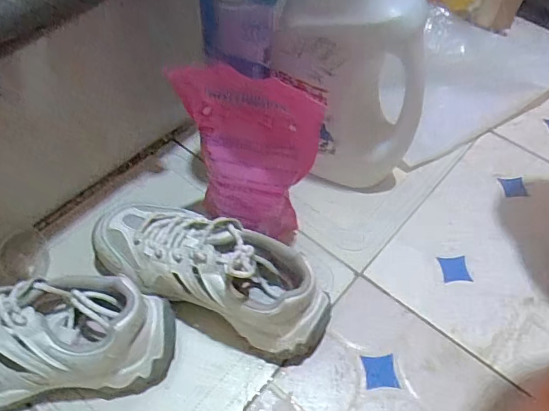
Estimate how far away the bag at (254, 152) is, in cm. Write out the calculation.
Edge pixels: (271, 78), (272, 238)
True span across the view ~ 15.5 cm
Span in the image = sqrt((272 - 271)**2 + (238 - 78)**2) = 160 px
Focal length ~ 480 px
Depth = focal length * true span / span in the image = 480 * 15.5 / 160 = 46.5 cm
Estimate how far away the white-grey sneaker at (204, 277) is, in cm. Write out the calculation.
Edge pixels: (104, 213), (324, 333)
True span across the view ~ 24.0 cm
Span in the image = sqrt((324 - 104)**2 + (333 - 213)**2) = 251 px
Depth = focal length * true span / span in the image = 480 * 24.0 / 251 = 45.9 cm
